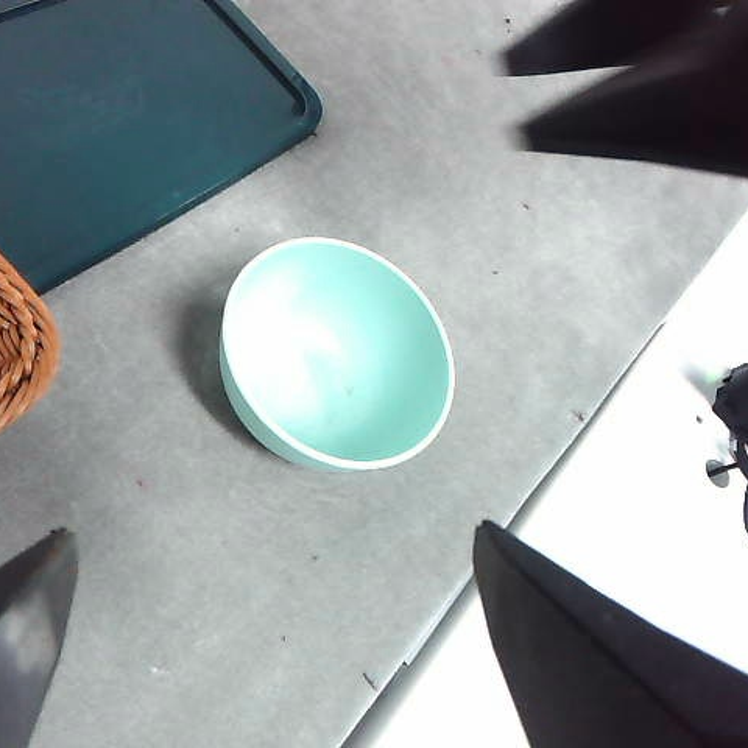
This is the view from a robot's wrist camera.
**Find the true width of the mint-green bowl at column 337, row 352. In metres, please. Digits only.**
0.12

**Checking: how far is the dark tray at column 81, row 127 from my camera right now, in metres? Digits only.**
0.40

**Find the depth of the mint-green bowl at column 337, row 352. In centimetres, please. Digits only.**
40

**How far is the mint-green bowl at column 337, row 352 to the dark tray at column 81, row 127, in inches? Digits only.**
8

